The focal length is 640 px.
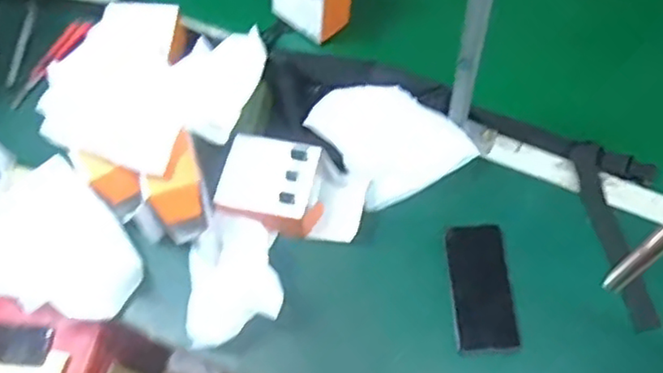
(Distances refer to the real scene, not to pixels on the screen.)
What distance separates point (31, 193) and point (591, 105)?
2.866 feet

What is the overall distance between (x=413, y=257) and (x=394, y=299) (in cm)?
5.9

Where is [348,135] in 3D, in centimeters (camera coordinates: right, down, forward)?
(2.3, -6.6, 83.7)

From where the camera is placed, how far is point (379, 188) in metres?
0.843

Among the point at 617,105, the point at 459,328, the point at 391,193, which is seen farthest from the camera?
the point at 617,105

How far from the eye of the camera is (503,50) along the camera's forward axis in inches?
42.67

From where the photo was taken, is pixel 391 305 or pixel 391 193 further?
pixel 391 193

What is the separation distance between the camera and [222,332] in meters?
0.732

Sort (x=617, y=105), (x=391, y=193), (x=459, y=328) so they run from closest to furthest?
(x=459, y=328) < (x=391, y=193) < (x=617, y=105)

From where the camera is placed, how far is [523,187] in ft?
2.717

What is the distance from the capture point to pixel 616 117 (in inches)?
41.91

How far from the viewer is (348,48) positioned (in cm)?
103.7

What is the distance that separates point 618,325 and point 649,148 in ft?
1.464

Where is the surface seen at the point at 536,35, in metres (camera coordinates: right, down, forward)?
(0.350, -0.257, 1.067)

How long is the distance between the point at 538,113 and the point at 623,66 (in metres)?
0.157

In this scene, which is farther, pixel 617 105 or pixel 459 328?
pixel 617 105

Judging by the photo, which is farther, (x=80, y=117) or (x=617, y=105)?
(x=617, y=105)

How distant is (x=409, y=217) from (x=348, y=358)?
190 mm

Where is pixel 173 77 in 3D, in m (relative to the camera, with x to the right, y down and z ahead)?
(-0.198, -0.138, 0.819)

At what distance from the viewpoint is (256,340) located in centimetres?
73.3

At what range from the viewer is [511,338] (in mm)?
737

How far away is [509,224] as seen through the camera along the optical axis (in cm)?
79.6

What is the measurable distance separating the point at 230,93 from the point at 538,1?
570 mm
